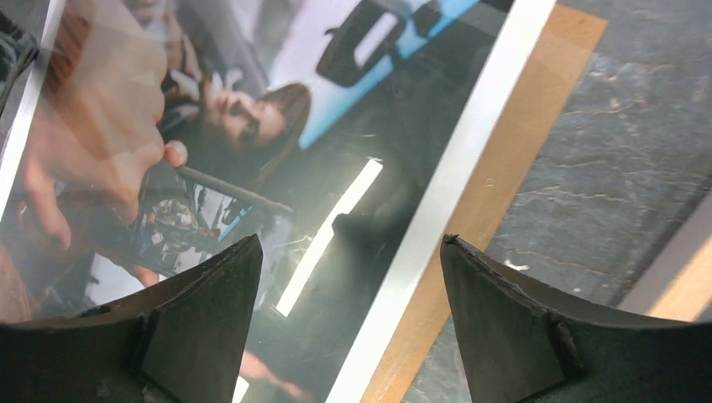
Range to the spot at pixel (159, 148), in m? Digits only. 0.226
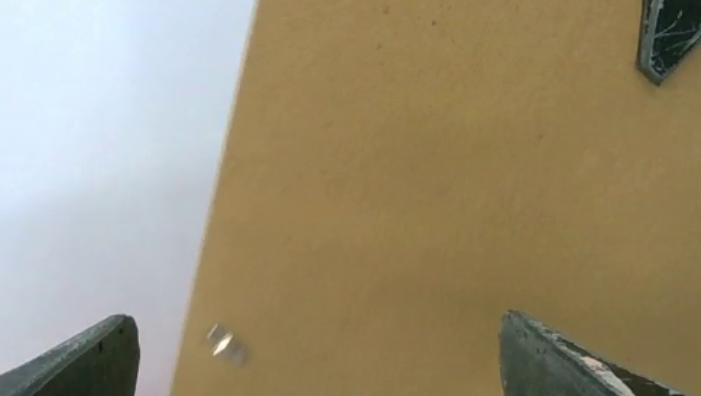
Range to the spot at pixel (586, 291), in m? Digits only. 0.299
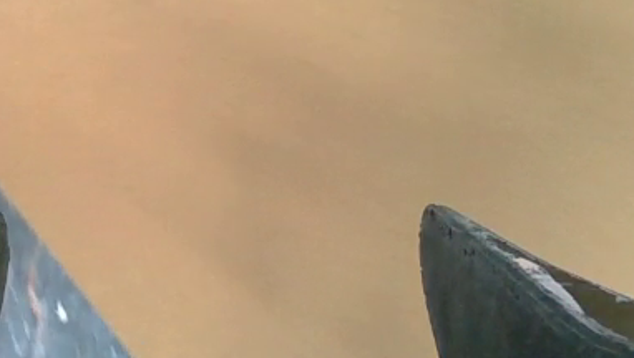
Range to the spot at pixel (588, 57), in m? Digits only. 0.184
